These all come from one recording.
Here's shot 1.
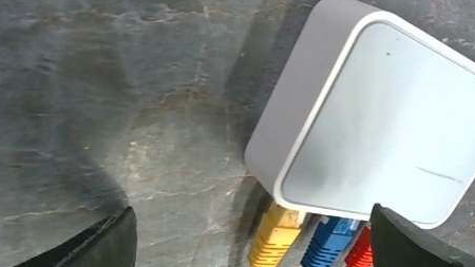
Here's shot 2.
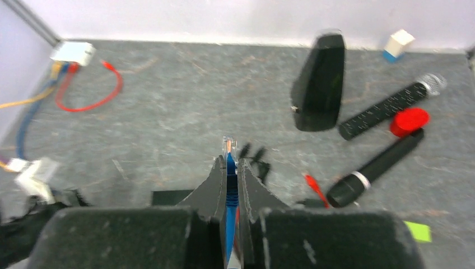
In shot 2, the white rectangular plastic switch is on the left.
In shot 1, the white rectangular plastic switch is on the right.
